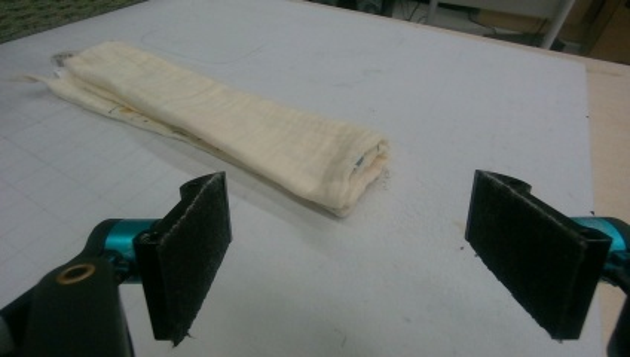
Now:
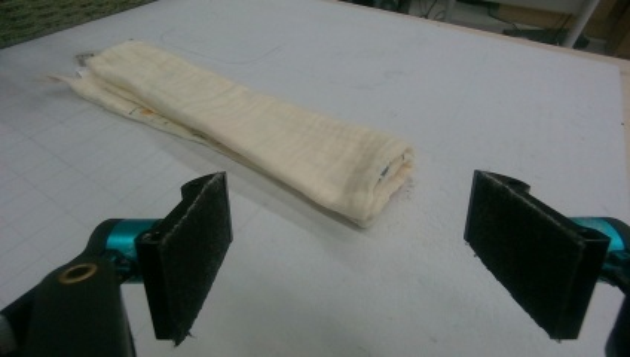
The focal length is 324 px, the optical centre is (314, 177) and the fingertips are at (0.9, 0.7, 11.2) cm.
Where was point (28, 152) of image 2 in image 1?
[4, 151]
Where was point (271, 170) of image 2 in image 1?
[250, 163]
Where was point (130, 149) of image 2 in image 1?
[109, 147]
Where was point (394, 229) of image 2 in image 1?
[370, 218]
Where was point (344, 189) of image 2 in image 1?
[321, 180]
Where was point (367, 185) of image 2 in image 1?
[342, 174]
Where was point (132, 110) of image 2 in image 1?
[112, 109]
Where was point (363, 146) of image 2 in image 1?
[340, 139]
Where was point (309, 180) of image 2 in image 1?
[287, 172]
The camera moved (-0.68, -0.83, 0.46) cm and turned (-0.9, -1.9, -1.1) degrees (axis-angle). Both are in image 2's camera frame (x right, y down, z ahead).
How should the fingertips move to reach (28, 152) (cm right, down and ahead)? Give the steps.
In image 1: (4, 151)
Lens distortion: small
Without the rotation = (4, 151) rotated by (0.9, 1.9, 1.1) degrees = (24, 141)
Parallax in y = 141 − 152 = -11 px
Pixels from centre = 141 − 177 = -36 px
Depth = (focal length × move down − pixels from centre × move ahead) / parallax = (324 × (-0.83) − (-36) × 0.46) / (-11) = (-268.92 − (-16.56)) / (-11) = -252.36 / (-11) = 22.9 cm
Right of the camera ≈ -20.4 cm
Down from the camera ≈ -1.8 cm
Offset = (right, down, depth) − fingertips = (-20.4, -1.8, 22.9) − (0.9, 0.7, 11.2) = (-21.3, -2.5, 11.7) cm
If I closed now, would that point be between the fingertips? no
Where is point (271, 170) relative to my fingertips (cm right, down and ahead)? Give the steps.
In image 1: (250, 163)
Lens distortion: small
Without the rotation = (250, 163) rotated by (0.9, 1.9, 1.1) degrees = (261, 157)
Parallax in y = 157 − 170 = -13 px
Pixels from centre = 157 − 177 = -20 px
Depth = (focal length × move down − pixels from centre × move ahead) / parallax = (324 × (-0.83) − (-20) × 0.46) / (-13) = (-268.92 − (-9.2)) / (-13) = -259.72 / (-13) = 20.0 cm
Right of the camera = (x − centre x) × depth / focal length = (271 − 314) × 20.0 / 324 = -2.7 cm
Down from the camera = (y − centre y) × depth / focal length = (170 − 177) × 20.0 / 324 = -0.4 cm
Offset = (right, down, depth) − fingertips = (-2.7, -0.4, 20.0) − (0.9, 0.7, 11.2) = (-3.6, -1.1, 8.8) cm
If I closed now, would that point be between the fingertips? no
